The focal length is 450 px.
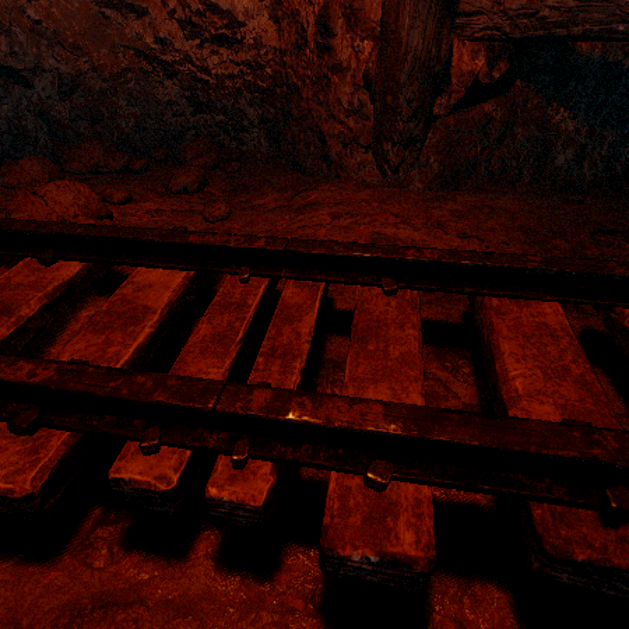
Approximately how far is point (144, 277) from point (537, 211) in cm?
218

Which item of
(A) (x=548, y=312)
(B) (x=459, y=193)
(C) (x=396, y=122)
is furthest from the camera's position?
(B) (x=459, y=193)

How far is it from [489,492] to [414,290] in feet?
2.39

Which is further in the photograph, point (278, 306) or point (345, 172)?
point (345, 172)

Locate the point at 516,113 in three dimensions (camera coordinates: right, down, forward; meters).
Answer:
(1.23, -1.22, 2.89)

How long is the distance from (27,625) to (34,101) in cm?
363

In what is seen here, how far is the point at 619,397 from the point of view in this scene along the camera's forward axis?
1400 mm

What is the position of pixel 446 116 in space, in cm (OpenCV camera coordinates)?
(76, -114, 272)

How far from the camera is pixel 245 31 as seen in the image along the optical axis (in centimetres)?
312

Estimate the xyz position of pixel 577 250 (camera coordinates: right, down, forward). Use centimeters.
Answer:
(133, -31, 236)

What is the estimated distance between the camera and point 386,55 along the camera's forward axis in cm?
247

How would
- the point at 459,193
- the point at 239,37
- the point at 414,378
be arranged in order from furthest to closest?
the point at 239,37
the point at 459,193
the point at 414,378

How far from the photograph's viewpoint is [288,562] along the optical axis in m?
0.97

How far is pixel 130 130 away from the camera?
3503 mm

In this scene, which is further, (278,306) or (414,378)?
(278,306)

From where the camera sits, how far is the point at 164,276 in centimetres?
150

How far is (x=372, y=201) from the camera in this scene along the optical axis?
2527 millimetres

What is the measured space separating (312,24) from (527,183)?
5.58 feet

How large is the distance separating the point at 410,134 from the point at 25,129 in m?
2.85

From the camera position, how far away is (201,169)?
2849mm

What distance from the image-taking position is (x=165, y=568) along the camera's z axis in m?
0.93

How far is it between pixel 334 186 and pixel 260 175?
2.22ft

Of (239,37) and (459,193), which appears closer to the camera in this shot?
(459,193)
